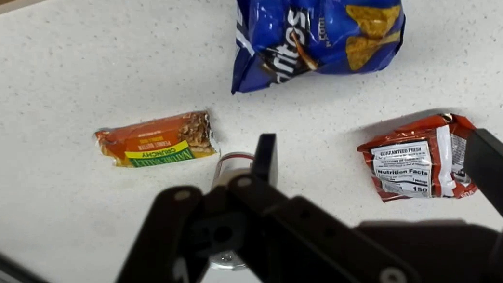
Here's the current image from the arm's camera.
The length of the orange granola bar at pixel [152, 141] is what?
I'd guess 114 mm.
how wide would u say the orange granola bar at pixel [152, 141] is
Looks like 44 mm.
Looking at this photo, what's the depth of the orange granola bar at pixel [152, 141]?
Close to 332 mm.
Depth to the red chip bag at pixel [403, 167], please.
Roughly 328 mm.
